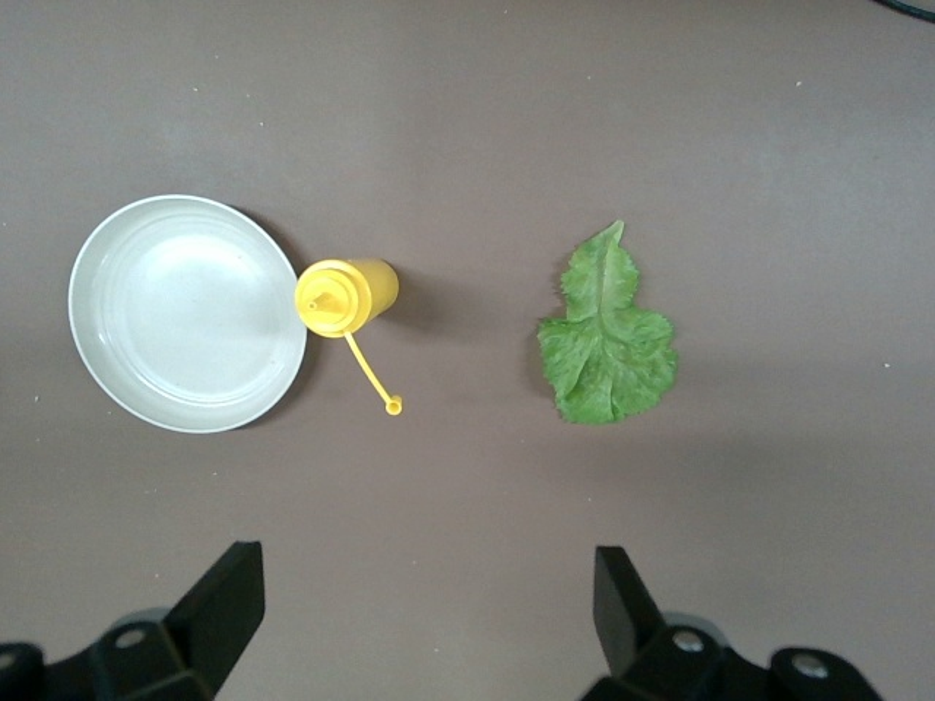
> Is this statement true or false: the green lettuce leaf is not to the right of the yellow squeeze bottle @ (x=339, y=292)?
false
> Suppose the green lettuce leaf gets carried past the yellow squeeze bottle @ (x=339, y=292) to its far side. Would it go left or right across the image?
left
